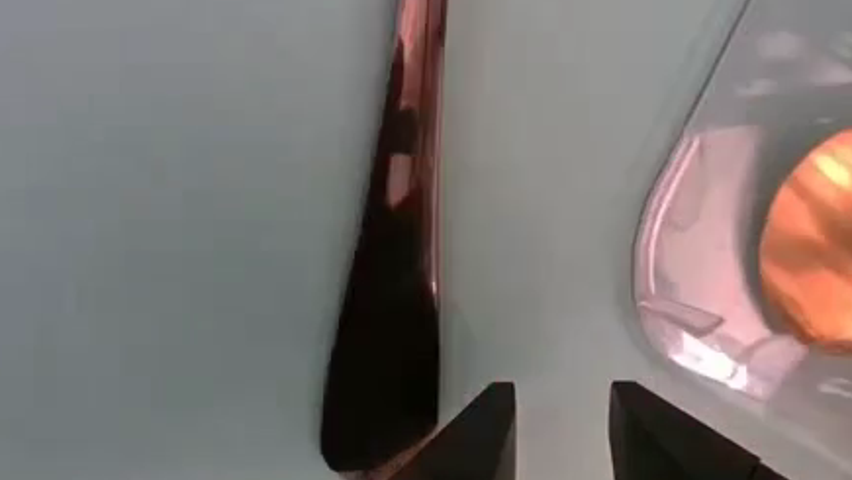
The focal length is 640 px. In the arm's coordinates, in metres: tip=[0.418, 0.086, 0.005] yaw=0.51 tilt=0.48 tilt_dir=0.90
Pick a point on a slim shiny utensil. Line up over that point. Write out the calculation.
Slim shiny utensil: at (380, 404)
Spot straight below the gripper: (518, 381)
Offset right in the image ≈ -0.026 m
Offset up in the image ≈ 0.000 m
Image right, in the arm's axes = (cos(yaw), sin(yaw)) = (cos(0.51), sin(0.51)) = (0.873, 0.488)
Image up, in the arm's axes = (-sin(yaw), cos(yaw)) = (-0.488, 0.873)
Move = offset right * image right + offset up * image up = -0.026 * (0.873, 0.488) + 0.000 * (-0.488, 0.873) = (-0.023, -0.013) m
Goal = tip + move = (0.418, 0.086) + (-0.023, -0.013) = (0.395, 0.073) m
Length of the move = sqrt((-0.023)^2 + (-0.013)^2) = 0.026 m
Lined up before moving (within 0.02 m)? 0.026 >= 0.02, so no
